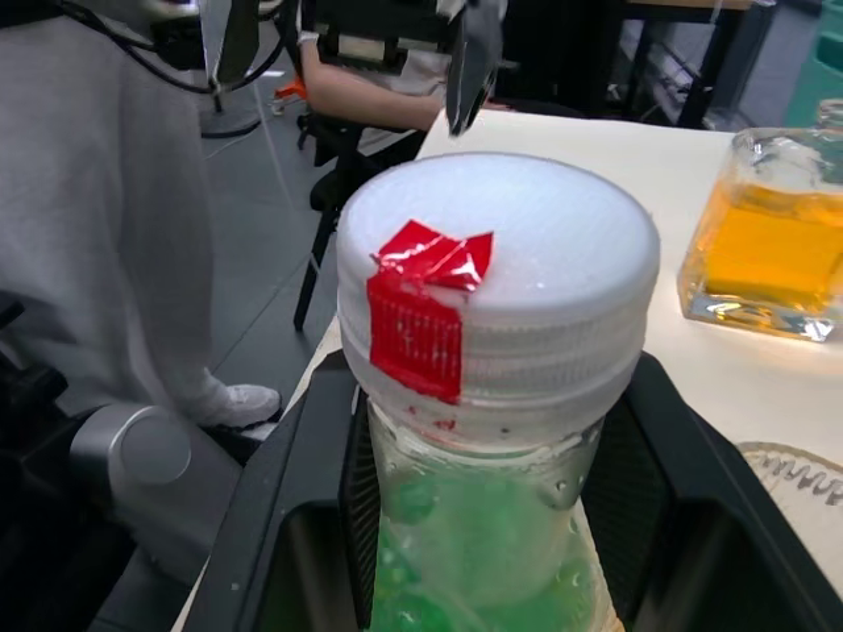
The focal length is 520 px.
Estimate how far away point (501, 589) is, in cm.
8.3
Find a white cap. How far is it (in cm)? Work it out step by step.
Pixel: (551, 216)
Edge pixels: (339, 302), (648, 302)
Size in pixels = 648 - 339 = 309 px
Real size ≈ 3.6 cm
Distance = focal length * real size / size in pixels = 520 * 3.6 / 309 = 6.1 cm
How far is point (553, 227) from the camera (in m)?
0.061
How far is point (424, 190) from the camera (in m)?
0.066
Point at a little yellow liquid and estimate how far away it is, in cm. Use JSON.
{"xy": [761, 270], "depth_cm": 32.4}
